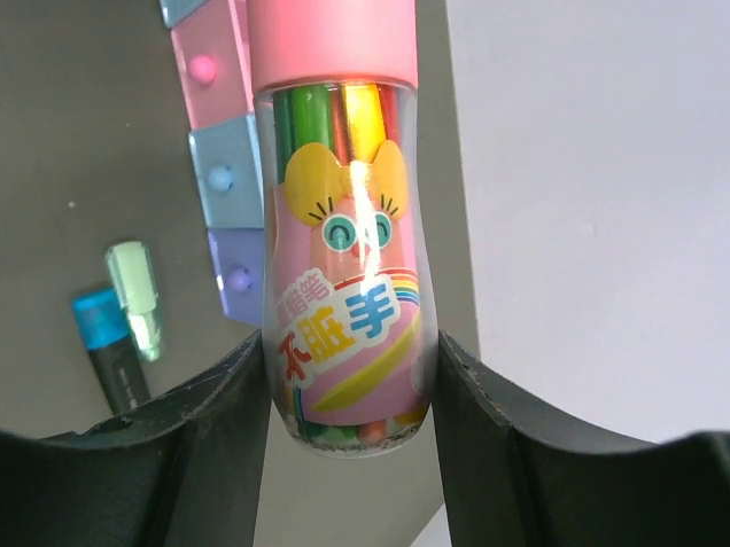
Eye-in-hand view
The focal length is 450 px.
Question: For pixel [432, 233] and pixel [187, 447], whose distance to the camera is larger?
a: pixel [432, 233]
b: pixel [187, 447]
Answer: a

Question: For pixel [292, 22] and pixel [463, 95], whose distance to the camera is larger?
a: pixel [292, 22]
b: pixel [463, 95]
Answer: b

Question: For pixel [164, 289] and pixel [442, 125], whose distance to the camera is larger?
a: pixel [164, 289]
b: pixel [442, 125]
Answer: b

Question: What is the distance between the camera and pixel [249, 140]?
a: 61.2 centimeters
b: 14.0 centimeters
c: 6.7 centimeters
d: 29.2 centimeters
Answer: d

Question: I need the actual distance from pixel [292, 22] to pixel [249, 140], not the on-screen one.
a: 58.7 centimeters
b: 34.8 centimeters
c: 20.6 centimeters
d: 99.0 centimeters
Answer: c

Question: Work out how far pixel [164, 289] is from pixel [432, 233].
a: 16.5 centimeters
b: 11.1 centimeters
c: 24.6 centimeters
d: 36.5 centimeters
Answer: d

